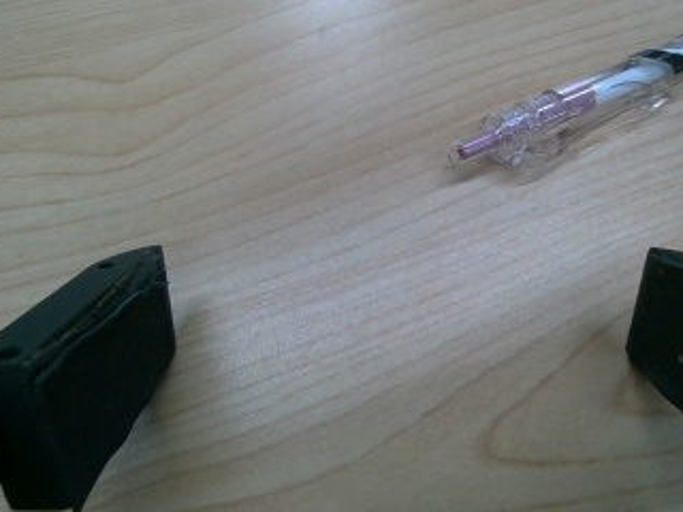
**Question:** How far back from the lens is the spot at pixel (410,43), in centimeters? Roughly is fine. Answer in a sentence.
**Answer:** The spot at pixel (410,43) has a depth from the camera of 13 cm.

**Question:** is the spot at pixel (477,48) further away than 10 cm from cam
**Answer:** Yep

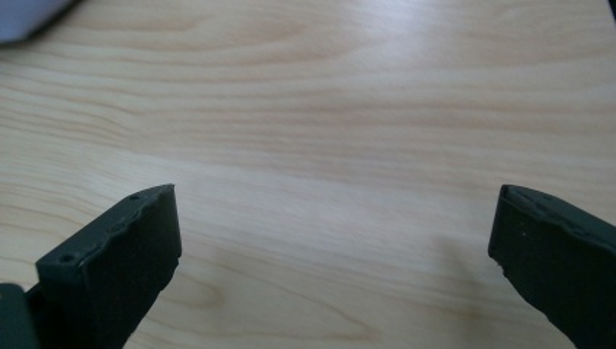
**Question:** How far back from the lens is the spot at pixel (69,48), in centimeters? Roughly is fine. Answer in a sentence.
**Answer:** The spot at pixel (69,48) has a depth from the camera of 16 cm.

**Question:** is the spot at pixel (374,252) further away than 20 cm from cam
**Answer:** Nope

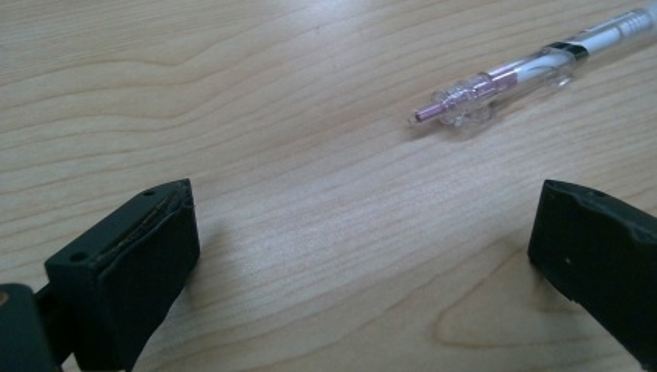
**Question:** How far back from the lens is the spot at pixel (425,124), in centimeters? Roughly is fine. Answer in a sentence.
**Answer:** The spot at pixel (425,124) has a depth from the camera of 11 cm.

**Question:** is the spot at pixel (45,130) further away than 23 cm from cam
**Answer:** Nope

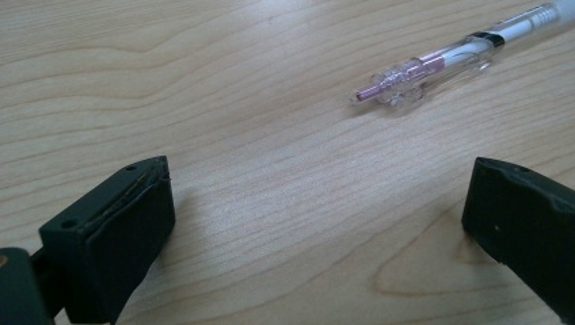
**Question:** How far back from the lens is the spot at pixel (398,252), in centimeters? Roughly is fine. Answer in a sentence.
**Answer:** The spot at pixel (398,252) has a depth from the camera of 9 cm.

**Question:** is the spot at pixel (521,272) further away than 3.2 cm from cam
**Answer:** Yep

